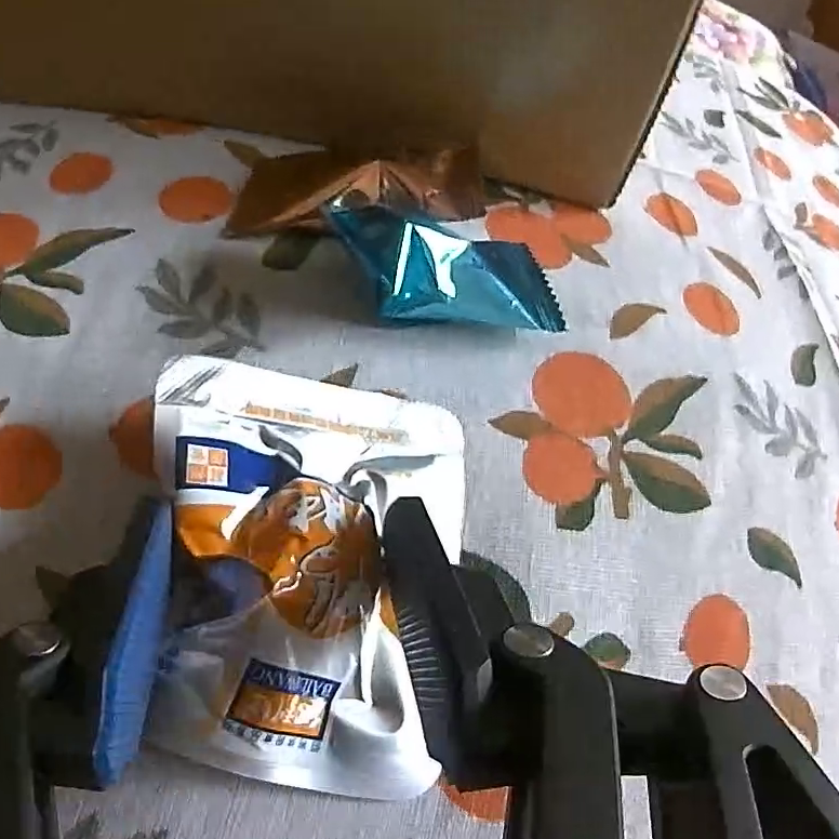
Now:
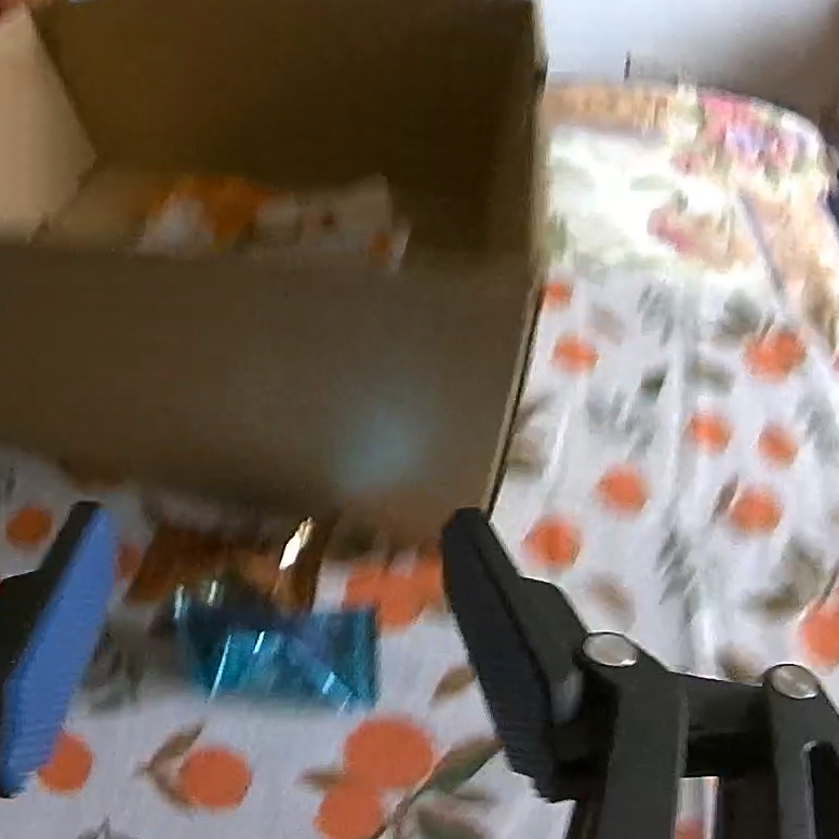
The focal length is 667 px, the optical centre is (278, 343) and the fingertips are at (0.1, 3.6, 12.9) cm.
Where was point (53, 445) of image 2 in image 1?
[103, 103]
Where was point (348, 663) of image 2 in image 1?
[518, 286]
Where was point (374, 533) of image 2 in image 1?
[510, 168]
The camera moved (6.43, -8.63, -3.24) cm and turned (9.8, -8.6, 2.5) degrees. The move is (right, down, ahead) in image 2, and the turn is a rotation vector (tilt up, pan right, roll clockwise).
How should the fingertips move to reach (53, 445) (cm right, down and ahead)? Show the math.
Match in image 1: (103, 103)
Lens distortion: too large to triangulate
Estimated depth ~ 24.5 cm
Right of the camera ~ -8.7 cm
Down from the camera ~ 3.9 cm
Offset = (right, down, depth) - fingertips = (-8.7, 3.9, 24.5) - (0.1, 3.6, 12.9) = (-8.8, 0.3, 11.6) cm
Between the fingers? no
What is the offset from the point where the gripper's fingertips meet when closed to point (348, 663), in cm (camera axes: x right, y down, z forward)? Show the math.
Match in image 1: (518, 286)
Lens distortion: significant, but it mostly cancels in the depth
Without the rotation = (518, 286) rotated by (-9.8, 8.6, -2.5) degrees = (638, 387)
Parallax in x = 638 - 348 = 290 px
Pixels from centre = 638 - 278 = 360 px
Depth = (focal length * move right - pixels from centre * move ahead) / parallax = (667 * 6.43 - 360 * (-3.24)) / 290 = (4288.81 - (-1166.4)) / 290 = 5455.21 / 290 = 18.8 cm
Right of the camera ~ 2.2 cm
Down from the camera ~ 9.8 cm
Offset = (right, down, depth) - fingertips = (2.2, 9.8, 18.8) - (0.1, 3.6, 12.9) = (2.1, 6.2, 5.9) cm
Between the fingers? no
